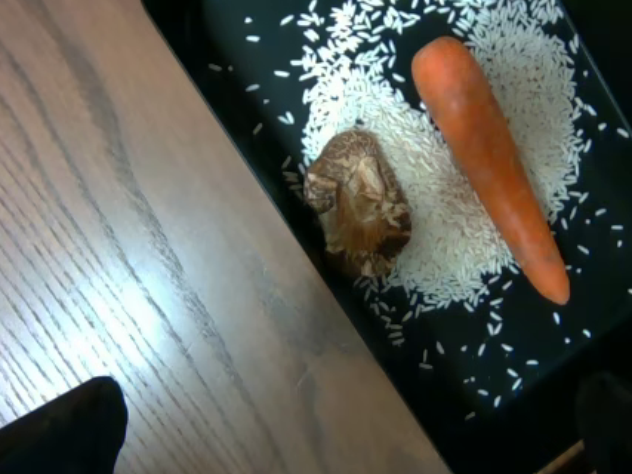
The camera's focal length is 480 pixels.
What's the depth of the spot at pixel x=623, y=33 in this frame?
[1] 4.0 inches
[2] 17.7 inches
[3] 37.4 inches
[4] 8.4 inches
4
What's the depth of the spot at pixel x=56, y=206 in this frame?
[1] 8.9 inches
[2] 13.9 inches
1
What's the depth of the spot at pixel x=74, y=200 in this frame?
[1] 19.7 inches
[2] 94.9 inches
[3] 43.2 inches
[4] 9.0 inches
4
